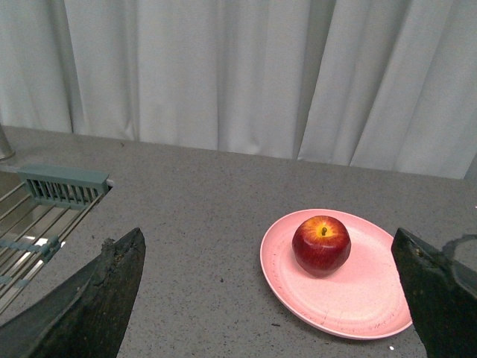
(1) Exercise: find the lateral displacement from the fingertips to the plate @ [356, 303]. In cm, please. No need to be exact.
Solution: 15 cm right
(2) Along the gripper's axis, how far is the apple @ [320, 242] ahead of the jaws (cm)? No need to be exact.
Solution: 23 cm
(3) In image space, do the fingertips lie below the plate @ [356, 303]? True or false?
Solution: false
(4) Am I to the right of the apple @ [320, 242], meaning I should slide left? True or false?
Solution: false
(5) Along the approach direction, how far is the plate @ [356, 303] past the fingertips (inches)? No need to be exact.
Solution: 7 in
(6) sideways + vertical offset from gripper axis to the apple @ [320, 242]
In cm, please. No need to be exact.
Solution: 10 cm right and 20 cm down
